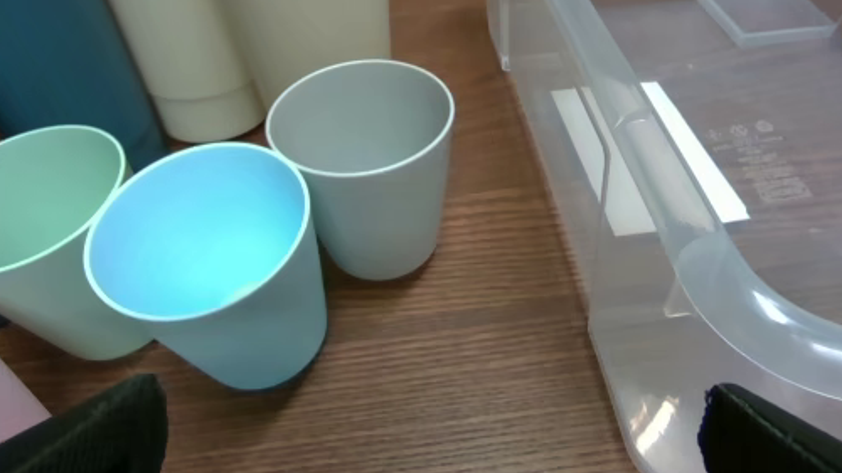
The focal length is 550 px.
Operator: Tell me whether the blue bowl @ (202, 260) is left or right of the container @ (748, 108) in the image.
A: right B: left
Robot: B: left
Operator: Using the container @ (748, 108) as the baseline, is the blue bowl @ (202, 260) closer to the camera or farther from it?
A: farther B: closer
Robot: B: closer
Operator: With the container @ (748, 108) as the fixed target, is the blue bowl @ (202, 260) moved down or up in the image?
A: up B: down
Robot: A: up
